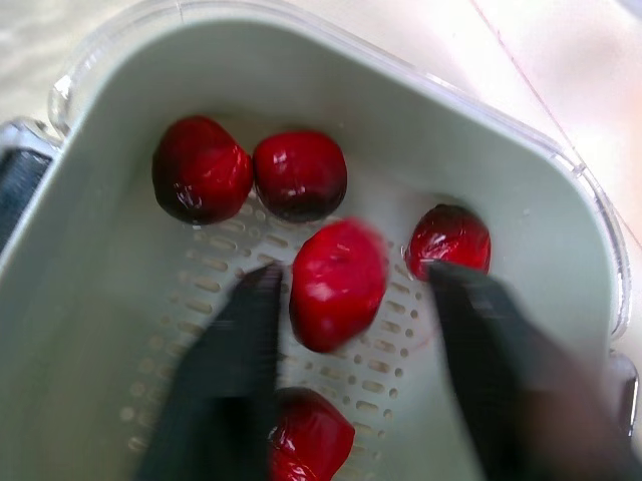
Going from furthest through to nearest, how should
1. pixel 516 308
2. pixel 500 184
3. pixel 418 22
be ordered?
pixel 418 22, pixel 500 184, pixel 516 308

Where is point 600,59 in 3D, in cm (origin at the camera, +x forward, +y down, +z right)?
(22.7, -10.7, 16.3)

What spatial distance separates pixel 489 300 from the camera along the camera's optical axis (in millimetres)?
73

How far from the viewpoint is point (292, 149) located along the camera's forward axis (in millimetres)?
120

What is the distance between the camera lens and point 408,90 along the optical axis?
0.315 feet

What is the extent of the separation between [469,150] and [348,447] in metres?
0.094

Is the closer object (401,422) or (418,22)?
(401,422)

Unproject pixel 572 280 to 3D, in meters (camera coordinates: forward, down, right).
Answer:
(0.112, 0.011, 0.072)

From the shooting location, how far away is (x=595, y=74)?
224 millimetres

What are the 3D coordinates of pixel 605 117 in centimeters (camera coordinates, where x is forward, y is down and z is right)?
(22.2, -7.1, 16.2)

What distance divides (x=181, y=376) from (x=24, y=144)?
0.055 metres

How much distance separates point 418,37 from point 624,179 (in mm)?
141

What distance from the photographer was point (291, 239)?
0.144 metres

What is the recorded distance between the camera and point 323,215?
0.130 metres

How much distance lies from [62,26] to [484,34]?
195 mm

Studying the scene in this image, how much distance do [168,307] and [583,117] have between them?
0.767 feet

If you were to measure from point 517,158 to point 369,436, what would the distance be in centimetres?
10.5

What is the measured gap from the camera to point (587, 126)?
21.7 cm

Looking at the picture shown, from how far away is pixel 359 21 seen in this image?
18.5 centimetres

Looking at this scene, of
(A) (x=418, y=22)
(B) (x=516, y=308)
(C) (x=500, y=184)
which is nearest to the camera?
(B) (x=516, y=308)

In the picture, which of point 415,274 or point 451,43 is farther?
point 451,43

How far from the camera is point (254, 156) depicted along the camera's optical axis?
0.124 meters
